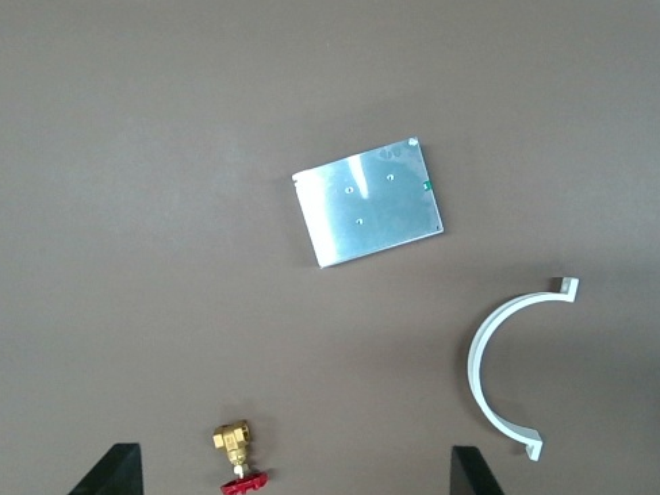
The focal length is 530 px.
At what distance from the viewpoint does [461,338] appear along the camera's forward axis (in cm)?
56.8

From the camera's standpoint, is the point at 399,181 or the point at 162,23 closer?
the point at 399,181

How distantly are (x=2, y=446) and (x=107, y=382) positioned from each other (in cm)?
15.2

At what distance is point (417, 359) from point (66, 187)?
429 mm

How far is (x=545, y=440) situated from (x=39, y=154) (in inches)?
25.26

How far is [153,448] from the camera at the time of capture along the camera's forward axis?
0.587m

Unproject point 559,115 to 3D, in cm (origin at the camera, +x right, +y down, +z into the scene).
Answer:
(24.0, -13.8, 55.5)

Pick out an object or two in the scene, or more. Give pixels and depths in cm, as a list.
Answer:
- brass valve [238, 459]: 56.3 cm

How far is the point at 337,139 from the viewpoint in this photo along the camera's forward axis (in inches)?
22.24

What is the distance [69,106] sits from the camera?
57.4 cm

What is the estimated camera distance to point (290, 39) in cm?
56.3

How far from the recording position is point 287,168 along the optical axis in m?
0.568

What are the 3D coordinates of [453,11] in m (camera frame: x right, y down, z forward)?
(0.128, -0.244, 0.555)

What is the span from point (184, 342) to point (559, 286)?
16.32 inches

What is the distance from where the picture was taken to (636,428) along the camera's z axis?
0.565 metres

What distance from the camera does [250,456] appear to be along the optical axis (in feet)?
1.912

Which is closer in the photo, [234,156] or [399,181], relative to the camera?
[399,181]
